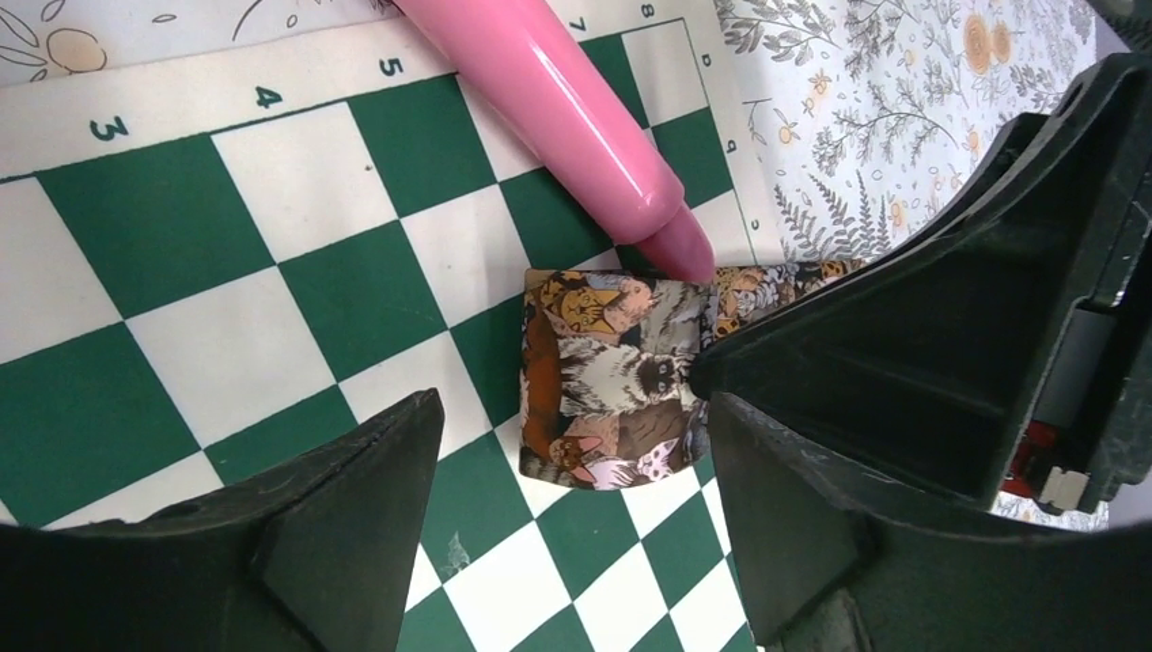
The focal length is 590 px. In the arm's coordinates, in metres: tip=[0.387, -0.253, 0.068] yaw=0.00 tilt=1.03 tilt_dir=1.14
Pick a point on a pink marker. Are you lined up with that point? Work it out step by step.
Pink marker: pixel (510, 48)
Spot straight below the gripper: (479, 391)
Error right in the picture: about -0.006 m (measured parallel to the ground, though from here the point appears right of the landing spot)
Error up in the picture: about 0.100 m
Picture right, in the arm's axes = (cos(yaw), sin(yaw)) = (cos(0.00), sin(0.00)) = (1.000, 0.000)
Picture up, in the arm's axes = (-sin(yaw), cos(yaw)) = (0.000, 1.000)
Move = error right * picture right + error up * picture up = -0.006 * (1.000, 0.000) + 0.100 * (0.000, 1.000) = (-0.006, 0.100) m
Goal = tip + move = (0.387, -0.253) + (-0.006, 0.100) = (0.381, -0.153) m
Distance to move = sqrt((-0.006)^2 + 0.100^2) = 0.100 m
Lined up (within 0.02 m)? 0.100 >= 0.02, so no
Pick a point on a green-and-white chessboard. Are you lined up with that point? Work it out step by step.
Green-and-white chessboard: pixel (281, 213)
Spot straight below the gripper: (479, 391)
Error right in the picture: about -0.060 m
Error up in the picture: about 0.051 m
Picture right, in the arm's axes = (cos(yaw), sin(yaw)) = (cos(0.00), sin(0.00)) = (1.000, 0.000)
Picture up, in the arm's axes = (-sin(yaw), cos(yaw)) = (0.000, 1.000)
Move = error right * picture right + error up * picture up = -0.060 * (1.000, 0.000) + 0.051 * (0.000, 1.000) = (-0.060, 0.051) m
Goal = tip + move = (0.387, -0.253) + (-0.060, 0.051) = (0.327, -0.202) m
Distance to move = sqrt((-0.060)^2 + 0.051^2) = 0.079 m
Lined up (within 0.02 m)? 0.079 >= 0.02, so no
